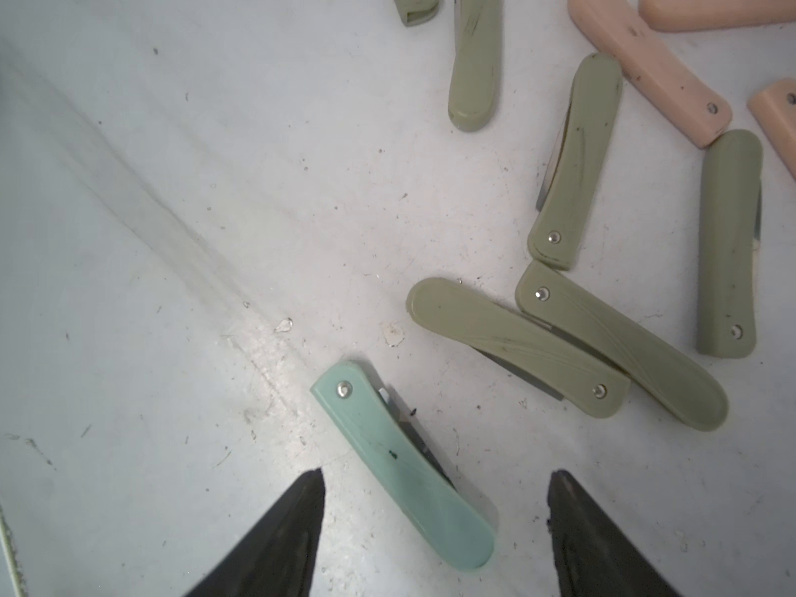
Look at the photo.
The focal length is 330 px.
How far is the shiny metal rivet from the end of the gripper fingers in centimetres? Reply in plain English.
The gap is 6.3 cm.
Approach-axis distance from fingertips to the mint knife, please. (in centimetres) Reply in plain English.
Approximately 3.5 cm.
How far do the fingertips need to slide left or right to match up with the mint knife in centimetres? Reply in plain English.
1.5 cm left to line up with the mint knife.
